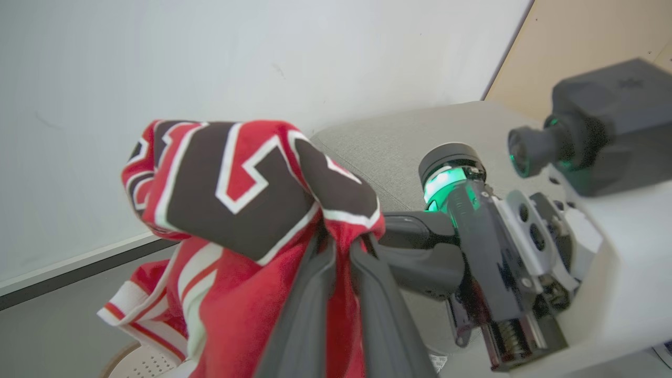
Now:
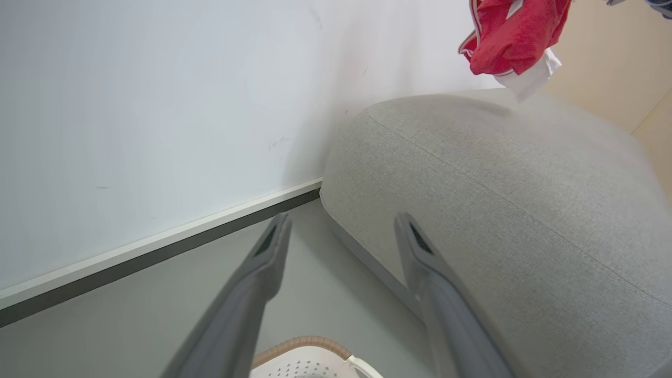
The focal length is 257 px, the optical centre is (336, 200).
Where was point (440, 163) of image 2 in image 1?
[359, 174]
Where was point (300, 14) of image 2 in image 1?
[264, 69]
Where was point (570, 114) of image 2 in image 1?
[500, 128]
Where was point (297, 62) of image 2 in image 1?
[265, 100]
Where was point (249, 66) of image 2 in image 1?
[228, 107]
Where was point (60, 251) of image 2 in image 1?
[100, 236]
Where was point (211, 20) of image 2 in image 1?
[200, 81]
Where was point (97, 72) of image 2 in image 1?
[127, 120]
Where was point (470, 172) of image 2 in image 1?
[377, 180]
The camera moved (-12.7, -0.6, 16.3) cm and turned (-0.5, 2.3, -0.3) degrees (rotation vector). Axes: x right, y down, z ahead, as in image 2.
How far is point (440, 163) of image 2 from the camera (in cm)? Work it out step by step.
Match in image 1: (359, 174)
Lens distortion: small
Corrected for the turn = (359, 174) rotated by (0.5, -2.3, 0.3) degrees = (349, 172)
Disparity in x = 349 - 440 = -91 px
Pixels from centre = 349 - 336 = 13 px
Depth = (focal length * move right - pixels from centre * move ahead) / disparity = (257 * (-12.7) - 13 * 16.3) / (-91) = (-3263.9 - 211.9) / (-91) = -3475.8 / (-91) = 38.2 cm
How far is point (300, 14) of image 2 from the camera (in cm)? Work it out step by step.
Match in image 1: (264, 69)
Lens distortion: small
Corrected for the turn = (264, 69) rotated by (0.5, -2.3, 0.3) degrees = (253, 64)
Disparity in y = 64 - 14 = 50 px
Pixels from centre = 64 - 200 = -136 px
Depth = (focal length * move down - pixels from centre * move ahead) / disparity = (257 * (-0.6) - (-136) * 16.3) / 50 = (-154.2 - (-2216.8)) / 50 = 2062.6 / 50 = 41.3 cm
